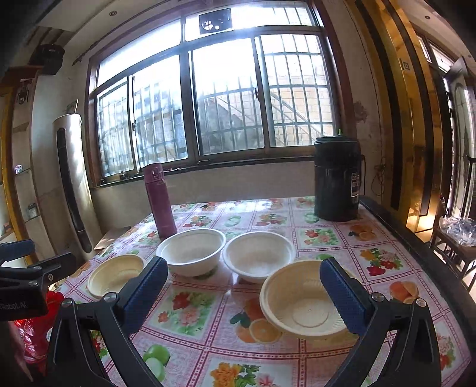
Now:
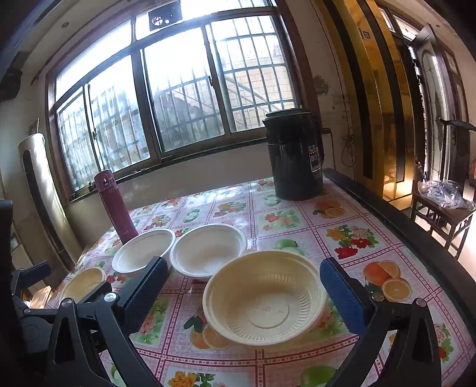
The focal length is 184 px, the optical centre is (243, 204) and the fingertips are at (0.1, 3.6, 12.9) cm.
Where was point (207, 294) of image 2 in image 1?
[264, 291]
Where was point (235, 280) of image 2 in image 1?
[286, 283]
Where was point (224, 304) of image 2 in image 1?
[274, 303]
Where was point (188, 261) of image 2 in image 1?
[238, 261]
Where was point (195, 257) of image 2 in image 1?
[242, 259]
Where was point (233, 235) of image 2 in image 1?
[282, 244]
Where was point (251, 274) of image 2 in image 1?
[299, 280]
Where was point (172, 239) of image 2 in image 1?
[222, 240]
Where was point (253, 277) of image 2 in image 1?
[301, 282]
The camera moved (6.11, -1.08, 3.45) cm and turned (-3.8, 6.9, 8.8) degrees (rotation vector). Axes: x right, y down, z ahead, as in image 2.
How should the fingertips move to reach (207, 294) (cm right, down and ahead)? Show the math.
In image 1: (264, 291)
Lens distortion: too large to triangulate
Depth ≈ 20.2 cm
Right of the camera ≈ -4.3 cm
Down from the camera ≈ 10.9 cm
Offset = (right, down, depth) - fingertips = (-4.3, 10.9, 20.2) - (0.1, 3.6, 12.9) = (-4.4, 7.3, 7.3) cm
If I closed now, would that point be between the fingertips? no
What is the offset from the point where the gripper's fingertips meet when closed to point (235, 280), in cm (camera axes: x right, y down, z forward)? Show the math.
In image 1: (286, 283)
Lens distortion: too large to triangulate
Depth ≈ 24.4 cm
Right of the camera ≈ -1.0 cm
Down from the camera ≈ 10.6 cm
Offset = (right, down, depth) - fingertips = (-1.0, 10.6, 24.4) - (0.1, 3.6, 12.9) = (-1.1, 7.0, 11.5) cm
If I closed now, would that point be between the fingertips? no
